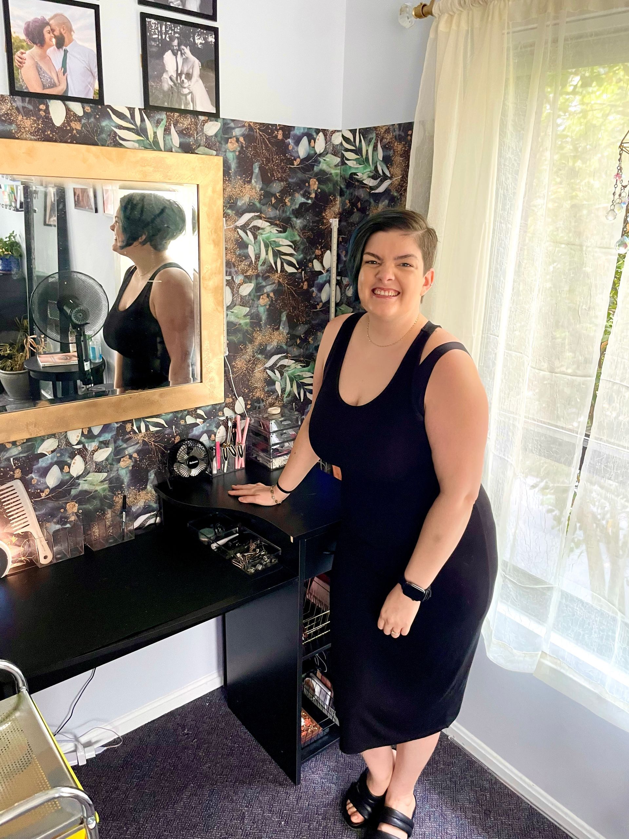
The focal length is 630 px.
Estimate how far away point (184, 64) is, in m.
1.692
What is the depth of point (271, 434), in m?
2.148
